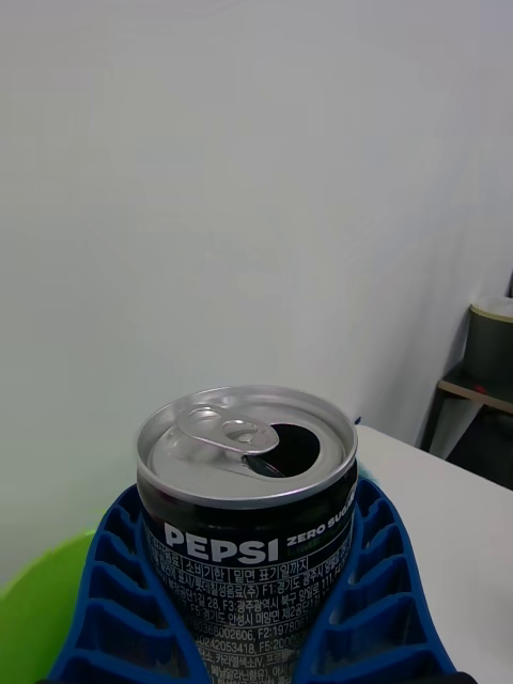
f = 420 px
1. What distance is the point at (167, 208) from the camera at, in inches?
Roughly 14.9 in
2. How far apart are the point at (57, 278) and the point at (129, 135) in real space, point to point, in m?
Roughly 0.127 m
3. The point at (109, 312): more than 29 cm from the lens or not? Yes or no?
Yes
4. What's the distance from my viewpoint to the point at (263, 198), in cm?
Roughly 46.7 cm
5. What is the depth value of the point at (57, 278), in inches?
Roughly 12.7 in
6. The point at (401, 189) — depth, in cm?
Roughly 71.8 cm
